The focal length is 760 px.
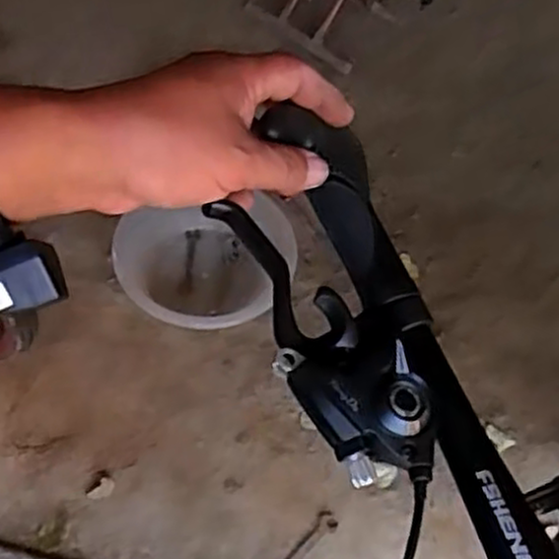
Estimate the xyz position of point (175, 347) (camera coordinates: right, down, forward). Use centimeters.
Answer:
(-19.6, 12.9, 144.1)

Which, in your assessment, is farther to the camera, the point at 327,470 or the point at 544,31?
the point at 544,31

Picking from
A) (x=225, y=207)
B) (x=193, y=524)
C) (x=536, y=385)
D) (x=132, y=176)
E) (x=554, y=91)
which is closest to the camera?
(x=132, y=176)

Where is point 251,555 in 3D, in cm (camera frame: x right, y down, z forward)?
(-4.6, 45.6, 125.6)

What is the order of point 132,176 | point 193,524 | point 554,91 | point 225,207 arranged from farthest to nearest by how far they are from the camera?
point 554,91, point 193,524, point 225,207, point 132,176

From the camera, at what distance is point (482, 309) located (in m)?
1.518

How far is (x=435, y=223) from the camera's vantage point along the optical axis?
5.219 feet

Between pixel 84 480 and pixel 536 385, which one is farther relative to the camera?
pixel 536 385

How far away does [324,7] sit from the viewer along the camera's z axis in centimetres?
192.5

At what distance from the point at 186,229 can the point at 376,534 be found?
0.681 meters

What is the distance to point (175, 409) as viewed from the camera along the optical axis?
4.530ft

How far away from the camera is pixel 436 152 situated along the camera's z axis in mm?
1634

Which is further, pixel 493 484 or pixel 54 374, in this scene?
pixel 54 374

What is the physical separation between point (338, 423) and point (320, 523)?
3.290 feet

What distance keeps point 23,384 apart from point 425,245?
0.832 m

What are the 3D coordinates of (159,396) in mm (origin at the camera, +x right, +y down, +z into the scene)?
(-221, 215, 1391)

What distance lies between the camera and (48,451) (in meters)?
1.303

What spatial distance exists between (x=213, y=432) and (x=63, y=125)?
1094 millimetres

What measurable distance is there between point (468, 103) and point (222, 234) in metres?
0.623

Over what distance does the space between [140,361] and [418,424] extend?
112.5 centimetres

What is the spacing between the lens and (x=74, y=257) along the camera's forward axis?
4.787 ft

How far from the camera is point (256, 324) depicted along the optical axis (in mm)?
1462

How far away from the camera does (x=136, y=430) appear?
1.355 metres
